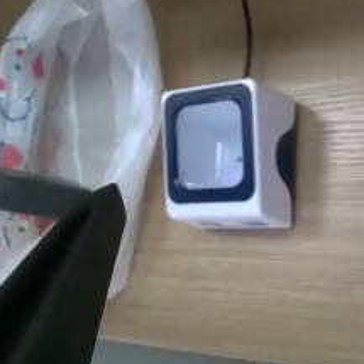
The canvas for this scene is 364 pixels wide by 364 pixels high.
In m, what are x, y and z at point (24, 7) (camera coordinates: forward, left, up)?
(0.730, 0.180, 0.206)

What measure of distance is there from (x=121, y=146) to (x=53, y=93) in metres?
0.15

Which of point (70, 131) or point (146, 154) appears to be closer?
point (146, 154)

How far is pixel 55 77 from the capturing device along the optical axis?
651 millimetres

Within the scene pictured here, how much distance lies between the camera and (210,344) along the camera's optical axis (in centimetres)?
48.6

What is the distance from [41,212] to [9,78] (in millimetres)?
157

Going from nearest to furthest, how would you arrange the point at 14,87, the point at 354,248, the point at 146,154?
the point at 354,248, the point at 146,154, the point at 14,87

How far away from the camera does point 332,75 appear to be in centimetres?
45.3

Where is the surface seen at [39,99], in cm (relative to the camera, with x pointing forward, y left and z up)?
(64.7, 14.7, 8.8)

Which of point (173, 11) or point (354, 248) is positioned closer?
point (354, 248)

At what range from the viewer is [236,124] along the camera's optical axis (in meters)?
0.43

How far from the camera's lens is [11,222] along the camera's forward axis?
62.1cm

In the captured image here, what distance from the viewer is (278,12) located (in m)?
0.50

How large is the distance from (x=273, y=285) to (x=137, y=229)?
157 millimetres

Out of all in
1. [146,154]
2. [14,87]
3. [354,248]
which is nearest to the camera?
[354,248]

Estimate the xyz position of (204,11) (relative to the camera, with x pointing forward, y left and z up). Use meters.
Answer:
(0.552, -0.024, 0.163)

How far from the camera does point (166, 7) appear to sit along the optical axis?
58.3 cm

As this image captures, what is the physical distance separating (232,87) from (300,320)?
7.58 inches

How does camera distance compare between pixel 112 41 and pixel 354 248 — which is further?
pixel 112 41

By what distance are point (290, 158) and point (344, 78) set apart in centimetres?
7.9

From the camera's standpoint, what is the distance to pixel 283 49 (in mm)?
487

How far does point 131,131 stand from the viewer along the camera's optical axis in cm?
54.1

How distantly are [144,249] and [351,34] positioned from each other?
27.5cm
